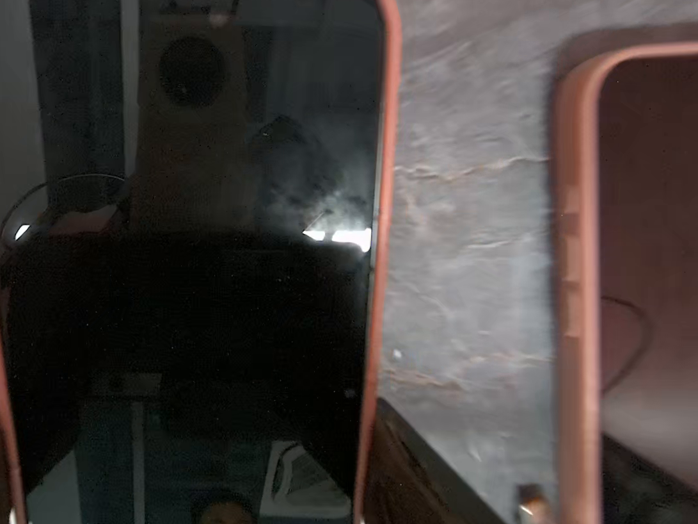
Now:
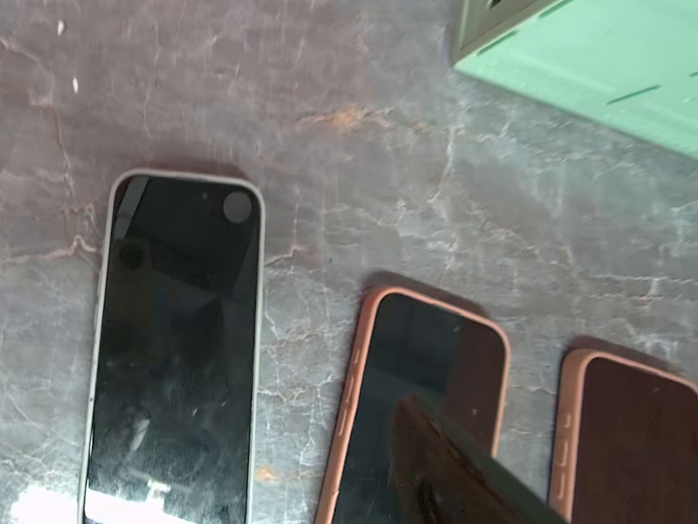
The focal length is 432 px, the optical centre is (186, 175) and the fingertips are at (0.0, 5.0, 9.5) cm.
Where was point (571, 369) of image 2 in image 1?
[571, 103]
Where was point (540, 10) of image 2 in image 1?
out of view
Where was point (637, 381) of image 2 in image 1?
out of view
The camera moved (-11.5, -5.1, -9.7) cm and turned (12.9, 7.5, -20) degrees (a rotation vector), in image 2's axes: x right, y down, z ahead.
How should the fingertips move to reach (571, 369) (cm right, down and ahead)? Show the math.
In image 1: (571, 103)
Lens distortion: small
Without the rotation = (571, 103) rotated by (-12.9, -7.5, 20) degrees = (472, 317)
Disparity in x = 472 - 571 = -99 px
Pixels from centre = 472 - 186 = 286 px
Depth = (focal length * move right - pixels from centre * move ahead) / disparity = (432 * (-11.5) - 286 * (-9.7)) / (-99) = (-4968 - (-2774.2)) / (-99) = -2193.8 / (-99) = 22.2 cm
Right of the camera ~ 19.9 cm
Down from the camera ~ 9.4 cm
From the fingertips = (right, down, depth) - fingertips = (19.9, 9.4, 22.2) - (0.0, 5.0, 9.5) = (19.9, 4.4, 12.7) cm
Is that point where the fingertips would close? no
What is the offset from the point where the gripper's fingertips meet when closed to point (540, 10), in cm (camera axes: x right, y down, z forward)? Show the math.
In image 1: out of view, so can't triangulate
Depth by eye ~ 19.2 cm
Right of the camera ~ 15.9 cm
Down from the camera ~ -6.9 cm
From the fingertips = (right, down, depth) - fingertips = (15.9, -6.9, 19.2) - (0.0, 5.0, 9.5) = (15.9, -11.9, 9.7) cm
Is that point where the fingertips would close? no
